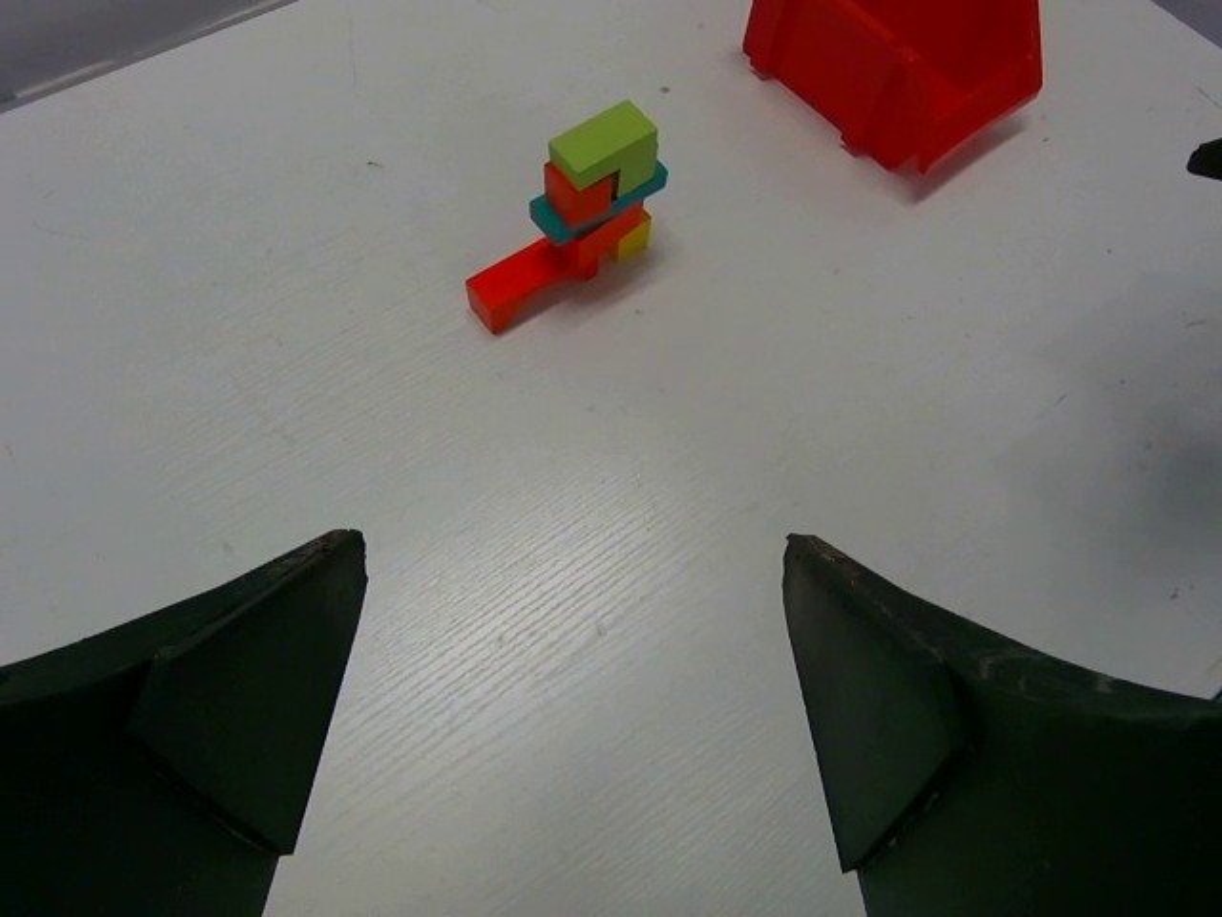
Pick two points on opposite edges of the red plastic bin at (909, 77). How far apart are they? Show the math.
Actual size ≈ 16.3 cm
Edges: (785, 85), (1041, 85)
Size in the image = 1041 - 785 = 256 px
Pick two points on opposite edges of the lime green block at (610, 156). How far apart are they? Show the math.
Actual size ≈ 4.2 cm
Edges: (590, 119), (629, 191)
Size in the image = sqrt((629 - 590)^2 + (191 - 119)^2) = 82 px
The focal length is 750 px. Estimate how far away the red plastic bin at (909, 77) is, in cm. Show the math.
Depth = focal length * actual size / size in the image = 750 * 16.3 / 256 = 47.8 cm
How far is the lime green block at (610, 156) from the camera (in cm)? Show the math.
Depth = focal length * actual size / size in the image = 750 * 4.2 / 82 = 38.4 cm
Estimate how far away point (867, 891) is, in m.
0.102
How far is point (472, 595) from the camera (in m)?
0.370
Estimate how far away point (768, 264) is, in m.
0.462
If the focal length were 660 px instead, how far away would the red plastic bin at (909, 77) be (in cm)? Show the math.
Depth = focal length * actual size / size in the image = 660 * 16.3 / 256 = 42.0 cm
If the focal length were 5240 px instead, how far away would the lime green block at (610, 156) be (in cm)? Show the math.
Depth = focal length * actual size / size in the image = 5240 * 4.2 / 82 = 268.4 cm
